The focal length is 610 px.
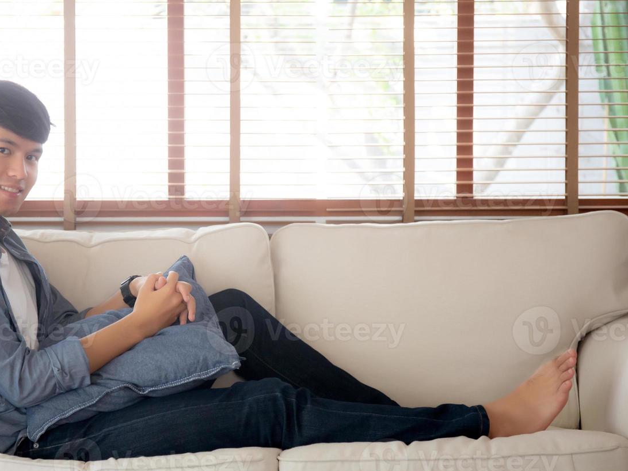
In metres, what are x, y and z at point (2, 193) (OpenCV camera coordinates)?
(-0.69, -0.09, 1.30)

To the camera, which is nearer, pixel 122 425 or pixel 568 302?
pixel 122 425

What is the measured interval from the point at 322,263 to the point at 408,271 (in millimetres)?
238

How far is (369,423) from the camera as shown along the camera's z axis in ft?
4.35

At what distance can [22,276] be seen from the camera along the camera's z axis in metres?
1.46

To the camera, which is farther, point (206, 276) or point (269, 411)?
point (206, 276)

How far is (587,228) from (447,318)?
18.5 inches

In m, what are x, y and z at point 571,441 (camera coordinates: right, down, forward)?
(0.53, 0.42, 1.32)

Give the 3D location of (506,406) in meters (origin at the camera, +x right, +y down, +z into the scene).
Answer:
(0.43, 0.38, 1.43)

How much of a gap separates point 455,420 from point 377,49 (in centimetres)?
132

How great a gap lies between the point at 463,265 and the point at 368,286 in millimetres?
267

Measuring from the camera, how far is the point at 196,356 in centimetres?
135

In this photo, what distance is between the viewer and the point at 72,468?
3.88 feet

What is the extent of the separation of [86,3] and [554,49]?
1659mm

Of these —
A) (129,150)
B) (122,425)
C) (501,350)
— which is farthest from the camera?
(129,150)

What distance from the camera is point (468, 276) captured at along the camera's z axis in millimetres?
1721

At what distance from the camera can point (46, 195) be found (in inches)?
81.1

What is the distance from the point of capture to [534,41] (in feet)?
7.40

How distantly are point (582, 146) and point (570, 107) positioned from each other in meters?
0.25

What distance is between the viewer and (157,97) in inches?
82.3

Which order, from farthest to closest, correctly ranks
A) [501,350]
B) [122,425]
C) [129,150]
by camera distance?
[129,150] > [501,350] > [122,425]

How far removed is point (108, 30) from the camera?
80.7 inches
